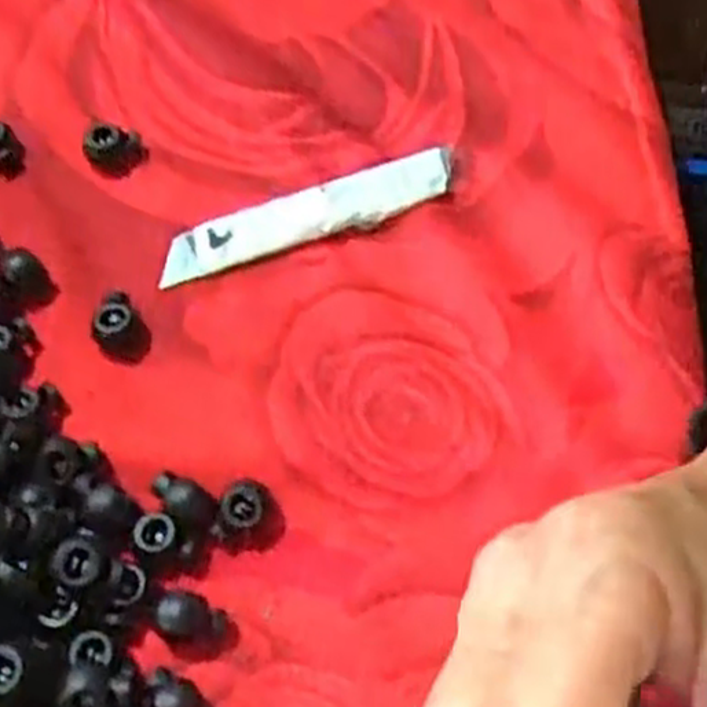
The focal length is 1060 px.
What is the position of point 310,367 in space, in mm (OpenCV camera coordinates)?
(-13, 4, 324)

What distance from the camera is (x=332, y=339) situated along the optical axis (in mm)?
328

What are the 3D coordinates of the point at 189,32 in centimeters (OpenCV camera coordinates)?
(-6.1, -12.0, 39.4)

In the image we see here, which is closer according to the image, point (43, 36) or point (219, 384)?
point (219, 384)

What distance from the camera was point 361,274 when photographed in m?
0.34

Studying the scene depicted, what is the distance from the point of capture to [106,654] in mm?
279

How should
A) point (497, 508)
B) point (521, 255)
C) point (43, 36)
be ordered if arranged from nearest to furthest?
1. point (497, 508)
2. point (521, 255)
3. point (43, 36)

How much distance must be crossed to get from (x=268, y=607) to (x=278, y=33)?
0.22 meters

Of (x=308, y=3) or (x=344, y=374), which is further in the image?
(x=308, y=3)

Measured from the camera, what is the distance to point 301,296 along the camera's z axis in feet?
1.10

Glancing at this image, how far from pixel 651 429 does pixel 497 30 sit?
0.17 m

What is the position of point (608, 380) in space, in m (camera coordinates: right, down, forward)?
(0.078, 0.008, 0.321)

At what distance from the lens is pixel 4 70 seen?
0.40 m

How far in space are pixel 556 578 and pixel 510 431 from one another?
0.400 ft

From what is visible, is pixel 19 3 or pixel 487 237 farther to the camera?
pixel 19 3

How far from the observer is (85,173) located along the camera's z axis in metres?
0.37

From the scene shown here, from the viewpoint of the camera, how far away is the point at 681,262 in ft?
1.13

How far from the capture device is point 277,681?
0.28m

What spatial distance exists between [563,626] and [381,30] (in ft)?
0.88

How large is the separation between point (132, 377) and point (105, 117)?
0.11 metres

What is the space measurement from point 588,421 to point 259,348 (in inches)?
4.04

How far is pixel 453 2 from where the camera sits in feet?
1.32

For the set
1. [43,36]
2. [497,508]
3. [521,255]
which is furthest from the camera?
[43,36]
